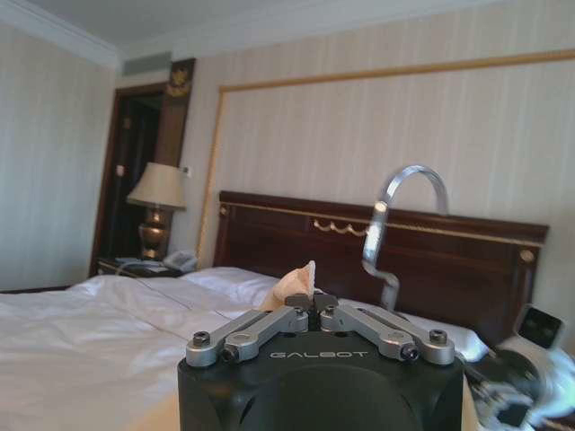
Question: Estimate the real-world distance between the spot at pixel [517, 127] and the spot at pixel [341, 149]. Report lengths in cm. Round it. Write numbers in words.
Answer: ninety centimetres

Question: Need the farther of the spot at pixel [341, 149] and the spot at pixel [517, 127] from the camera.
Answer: the spot at pixel [341, 149]

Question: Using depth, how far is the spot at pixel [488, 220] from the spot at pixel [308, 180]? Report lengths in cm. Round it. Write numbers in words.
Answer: one hundred four centimetres

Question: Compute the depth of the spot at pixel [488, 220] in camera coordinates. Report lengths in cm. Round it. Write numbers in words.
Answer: one hundred sixty-four centimetres

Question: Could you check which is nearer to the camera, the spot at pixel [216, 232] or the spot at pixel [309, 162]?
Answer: the spot at pixel [309, 162]

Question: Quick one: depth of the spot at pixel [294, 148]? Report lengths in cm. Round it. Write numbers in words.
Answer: two hundred thirty-four centimetres

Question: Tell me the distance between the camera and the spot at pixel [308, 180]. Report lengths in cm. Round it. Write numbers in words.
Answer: two hundred twenty-six centimetres

